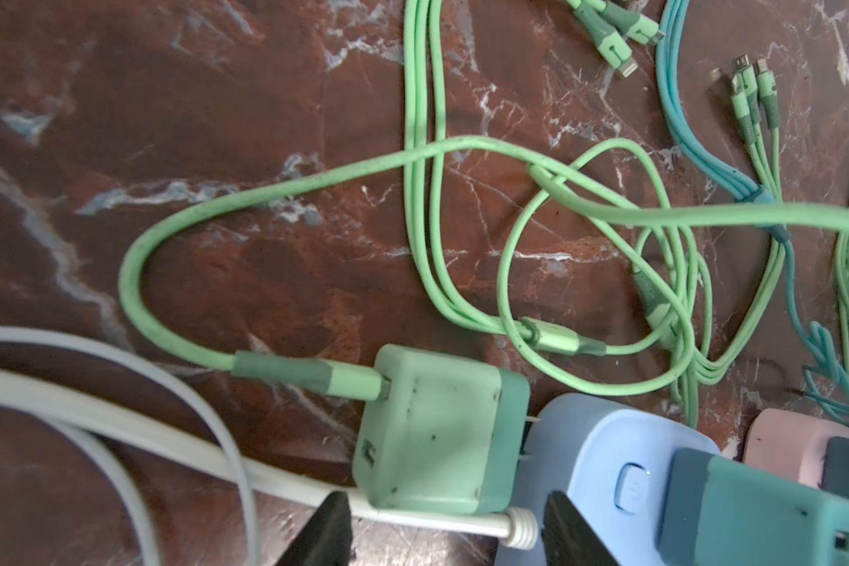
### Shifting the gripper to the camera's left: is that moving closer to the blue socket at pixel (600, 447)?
no

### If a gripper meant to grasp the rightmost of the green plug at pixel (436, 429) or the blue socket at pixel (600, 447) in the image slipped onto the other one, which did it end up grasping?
the green plug

